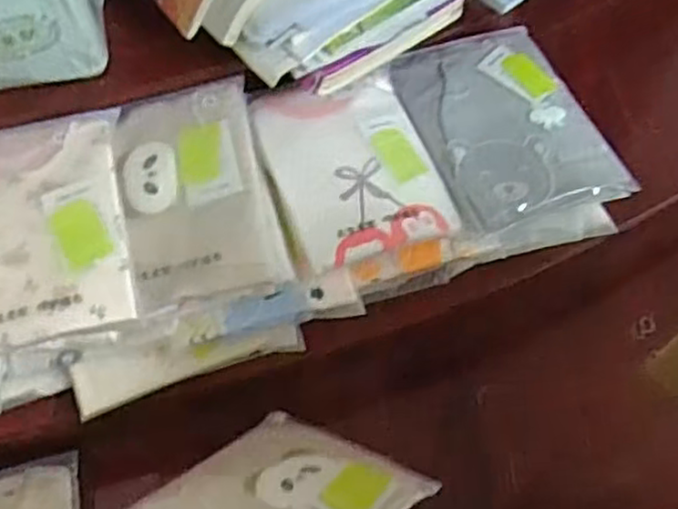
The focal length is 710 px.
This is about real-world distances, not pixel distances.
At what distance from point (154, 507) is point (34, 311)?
216 mm

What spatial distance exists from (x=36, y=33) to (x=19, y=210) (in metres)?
0.174

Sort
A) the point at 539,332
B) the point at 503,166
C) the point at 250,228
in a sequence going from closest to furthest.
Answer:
1. the point at 250,228
2. the point at 503,166
3. the point at 539,332

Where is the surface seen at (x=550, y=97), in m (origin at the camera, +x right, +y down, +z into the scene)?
(0.252, -0.187, 0.849)

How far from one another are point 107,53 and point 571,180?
0.524 meters

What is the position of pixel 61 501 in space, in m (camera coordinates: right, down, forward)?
(-0.326, 0.289, 0.838)

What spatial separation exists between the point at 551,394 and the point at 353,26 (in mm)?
586

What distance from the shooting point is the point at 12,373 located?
75.0 centimetres

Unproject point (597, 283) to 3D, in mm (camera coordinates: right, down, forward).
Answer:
(408, 45, 1126)

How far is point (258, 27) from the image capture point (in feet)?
2.337

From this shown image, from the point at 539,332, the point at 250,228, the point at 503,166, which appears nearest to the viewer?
the point at 250,228

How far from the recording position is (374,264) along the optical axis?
760 mm

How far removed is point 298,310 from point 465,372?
0.320m

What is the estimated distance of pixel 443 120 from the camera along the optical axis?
2.701 ft

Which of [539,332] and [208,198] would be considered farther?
[539,332]

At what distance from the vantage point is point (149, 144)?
75.6cm

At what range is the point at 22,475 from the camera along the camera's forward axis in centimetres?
84.0

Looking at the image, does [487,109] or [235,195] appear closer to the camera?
[235,195]

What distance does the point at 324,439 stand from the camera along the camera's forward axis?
72.7 centimetres

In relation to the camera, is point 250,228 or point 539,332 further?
point 539,332

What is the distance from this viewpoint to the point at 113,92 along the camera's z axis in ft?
2.523

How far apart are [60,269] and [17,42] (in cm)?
22.6

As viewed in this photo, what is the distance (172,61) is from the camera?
774mm
